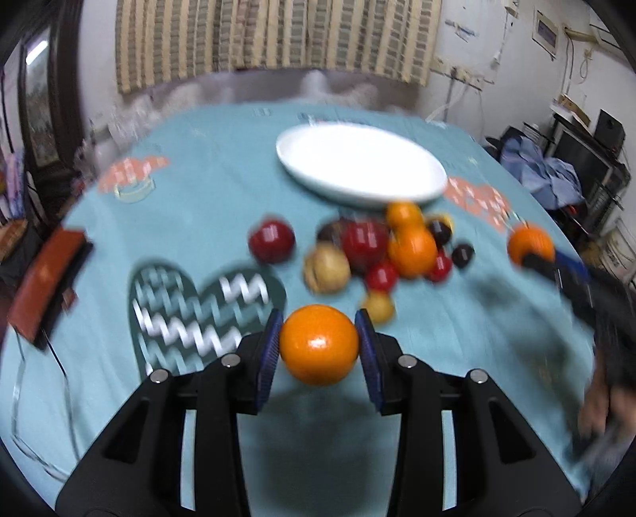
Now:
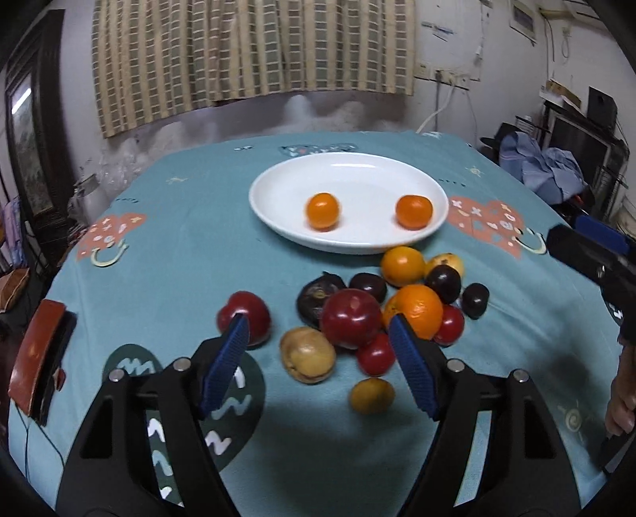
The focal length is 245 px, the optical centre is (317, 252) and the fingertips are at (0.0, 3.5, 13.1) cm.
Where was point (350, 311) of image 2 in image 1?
[365, 239]
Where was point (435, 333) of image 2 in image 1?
[429, 270]
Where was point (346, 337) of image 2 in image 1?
[360, 261]
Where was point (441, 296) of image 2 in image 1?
[437, 241]
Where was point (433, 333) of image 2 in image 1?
[427, 269]
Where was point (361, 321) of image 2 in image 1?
[373, 248]
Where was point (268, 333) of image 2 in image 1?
[292, 253]
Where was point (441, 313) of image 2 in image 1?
[435, 255]
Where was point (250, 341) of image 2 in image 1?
[276, 258]
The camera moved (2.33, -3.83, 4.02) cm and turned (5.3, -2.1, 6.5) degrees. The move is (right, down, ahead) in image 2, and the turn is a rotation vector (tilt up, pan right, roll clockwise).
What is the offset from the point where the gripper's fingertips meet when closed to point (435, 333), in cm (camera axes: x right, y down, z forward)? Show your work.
Same point in image 1: (429, 270)
Lens distortion: too large to triangulate
Depth by eye: about 15.2 cm
Right of the camera: about 8.4 cm
Down from the camera: about 5.7 cm
From the fingertips = (right, down, depth) - fingertips = (8.4, 5.7, 15.2) - (0.0, 3.5, 13.1) = (8.4, 2.2, 2.1) cm
Is that point where the fingertips would close? no
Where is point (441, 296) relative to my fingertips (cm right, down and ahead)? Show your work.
Same point in image 1: (437, 241)
Lens distortion: too large to triangulate
Depth by eye: about 16.8 cm
Right of the camera: about 9.5 cm
Down from the camera: about 3.3 cm
From the fingertips = (right, down, depth) - fingertips = (9.5, 3.3, 16.8) - (0.0, 3.5, 13.1) = (9.5, -0.2, 3.7) cm
Is that point where the fingertips would close? no
